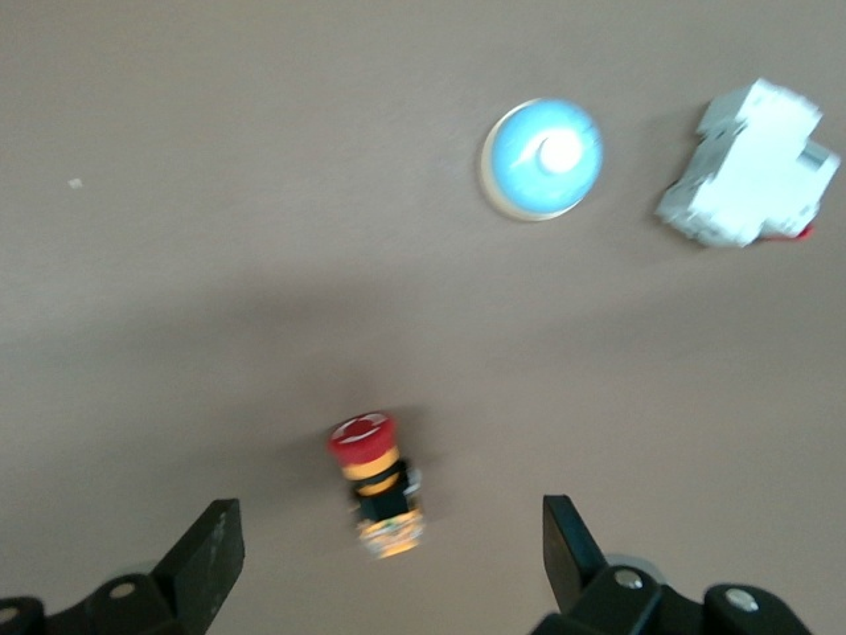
> How wide is the red-and-yellow push button where the fingers would close on it?
1.6 in
> longest dimension the red-and-yellow push button
3.2 in
> Say how far the red-and-yellow push button at x=377, y=483 is from the white breaker at x=746, y=166.
10.4 in
> What's the distance from my viewpoint to the red-and-yellow push button?
11.3 in
